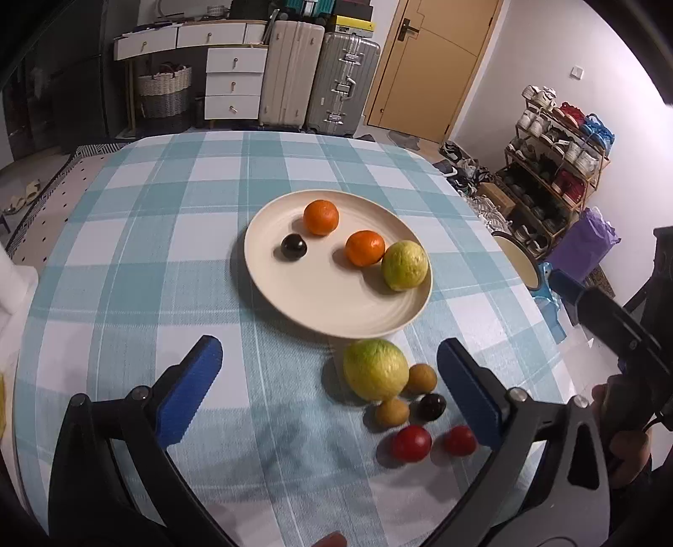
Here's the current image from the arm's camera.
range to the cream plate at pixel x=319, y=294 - 28.2 cm
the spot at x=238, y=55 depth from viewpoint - 116.5 cm
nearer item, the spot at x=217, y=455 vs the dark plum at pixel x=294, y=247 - The spot at x=217, y=455
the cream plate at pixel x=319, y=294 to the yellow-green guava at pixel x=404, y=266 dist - 9.8 cm
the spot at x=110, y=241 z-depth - 25.5 cm
